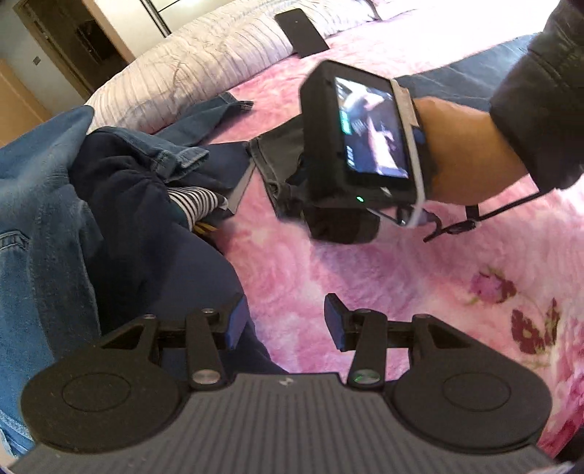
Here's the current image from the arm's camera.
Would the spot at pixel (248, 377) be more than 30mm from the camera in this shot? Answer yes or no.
yes
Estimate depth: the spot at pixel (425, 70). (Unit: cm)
39.0cm
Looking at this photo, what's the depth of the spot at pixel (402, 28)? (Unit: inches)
20.2in
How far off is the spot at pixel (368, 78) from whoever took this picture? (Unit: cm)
13.6cm
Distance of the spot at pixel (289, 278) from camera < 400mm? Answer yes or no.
yes
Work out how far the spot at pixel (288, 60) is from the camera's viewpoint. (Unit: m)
0.542m
